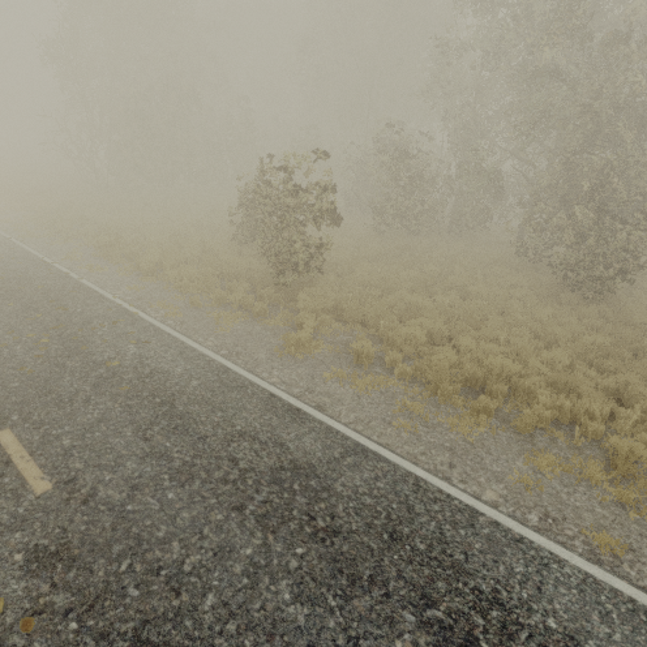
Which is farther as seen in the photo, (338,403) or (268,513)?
(338,403)

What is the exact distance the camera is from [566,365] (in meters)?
9.81

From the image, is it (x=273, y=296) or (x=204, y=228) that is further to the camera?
(x=204, y=228)

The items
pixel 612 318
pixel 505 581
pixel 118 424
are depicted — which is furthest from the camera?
pixel 612 318

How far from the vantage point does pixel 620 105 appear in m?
14.6

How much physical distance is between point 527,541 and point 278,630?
304 cm

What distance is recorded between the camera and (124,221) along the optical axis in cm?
1863

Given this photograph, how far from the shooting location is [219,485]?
4.96m

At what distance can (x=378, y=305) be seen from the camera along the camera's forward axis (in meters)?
10.7

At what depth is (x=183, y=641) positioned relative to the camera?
11.0ft

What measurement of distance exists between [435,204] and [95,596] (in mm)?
19036

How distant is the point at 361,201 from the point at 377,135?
19.2 feet

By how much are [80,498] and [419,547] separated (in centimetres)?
385

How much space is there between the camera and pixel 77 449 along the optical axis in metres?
5.22

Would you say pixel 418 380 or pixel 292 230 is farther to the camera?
pixel 292 230

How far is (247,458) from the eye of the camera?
5482mm

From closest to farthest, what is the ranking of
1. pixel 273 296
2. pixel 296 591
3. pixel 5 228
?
pixel 296 591
pixel 273 296
pixel 5 228

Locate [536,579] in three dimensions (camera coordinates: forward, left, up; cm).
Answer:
(442, -220, -267)

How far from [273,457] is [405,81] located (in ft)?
82.7

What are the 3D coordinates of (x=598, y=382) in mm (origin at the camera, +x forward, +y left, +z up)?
(8917, -5562, -1231)

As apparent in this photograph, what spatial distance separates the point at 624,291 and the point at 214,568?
16106 mm

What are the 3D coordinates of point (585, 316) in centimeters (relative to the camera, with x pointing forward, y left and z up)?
(1201, -711, 17)

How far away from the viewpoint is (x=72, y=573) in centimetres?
374
